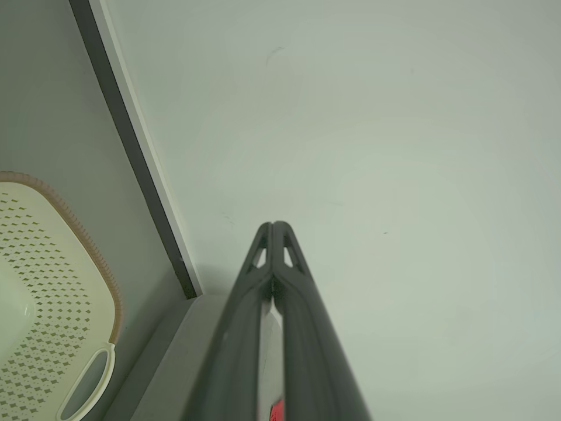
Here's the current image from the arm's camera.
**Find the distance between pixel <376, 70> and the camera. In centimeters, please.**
approx. 43.0 cm

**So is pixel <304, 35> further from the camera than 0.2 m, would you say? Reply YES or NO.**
YES

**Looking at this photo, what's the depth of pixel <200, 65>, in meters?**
approx. 0.484 m

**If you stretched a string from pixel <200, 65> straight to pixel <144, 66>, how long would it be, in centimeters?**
approx. 10.6 cm

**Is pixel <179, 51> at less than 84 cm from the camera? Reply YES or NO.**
YES

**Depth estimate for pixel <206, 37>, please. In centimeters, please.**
approx. 46.3 cm

